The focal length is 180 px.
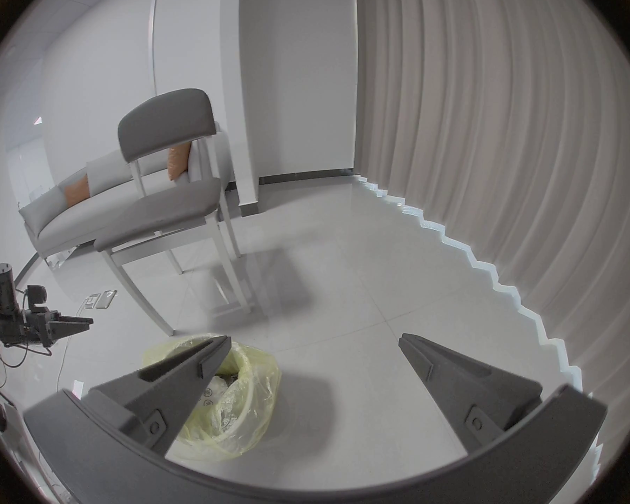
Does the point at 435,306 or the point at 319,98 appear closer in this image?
the point at 435,306

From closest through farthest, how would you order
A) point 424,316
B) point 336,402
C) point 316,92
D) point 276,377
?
1. point 276,377
2. point 336,402
3. point 424,316
4. point 316,92

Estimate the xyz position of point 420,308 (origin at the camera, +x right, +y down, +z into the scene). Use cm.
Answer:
(41.9, 22.4, 65.1)

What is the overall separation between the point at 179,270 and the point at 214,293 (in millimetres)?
284

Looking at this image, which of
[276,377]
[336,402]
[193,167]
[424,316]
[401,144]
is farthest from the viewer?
[401,144]

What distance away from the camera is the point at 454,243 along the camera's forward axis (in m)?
0.956

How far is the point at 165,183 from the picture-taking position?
3.104 ft

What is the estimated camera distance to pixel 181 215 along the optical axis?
0.362 meters

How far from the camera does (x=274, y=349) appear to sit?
0.550 m

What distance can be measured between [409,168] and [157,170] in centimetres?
214.0

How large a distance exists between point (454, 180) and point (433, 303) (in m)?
0.771

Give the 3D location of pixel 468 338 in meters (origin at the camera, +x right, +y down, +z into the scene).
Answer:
(0.573, 0.326, 0.518)

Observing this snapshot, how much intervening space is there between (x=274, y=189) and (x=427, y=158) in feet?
4.583

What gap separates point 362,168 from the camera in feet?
6.076

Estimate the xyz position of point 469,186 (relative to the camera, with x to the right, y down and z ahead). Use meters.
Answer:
(0.841, -0.350, 0.774)

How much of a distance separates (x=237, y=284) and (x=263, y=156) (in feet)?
5.250

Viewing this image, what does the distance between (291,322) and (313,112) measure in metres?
1.916

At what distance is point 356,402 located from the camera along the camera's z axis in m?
0.417

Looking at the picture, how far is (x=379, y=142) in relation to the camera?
1.455 metres

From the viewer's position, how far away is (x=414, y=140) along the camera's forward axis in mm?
1108

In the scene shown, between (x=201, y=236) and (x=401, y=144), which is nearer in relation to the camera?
(x=201, y=236)

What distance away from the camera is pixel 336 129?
173.2 cm

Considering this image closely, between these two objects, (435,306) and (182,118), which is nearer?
(182,118)
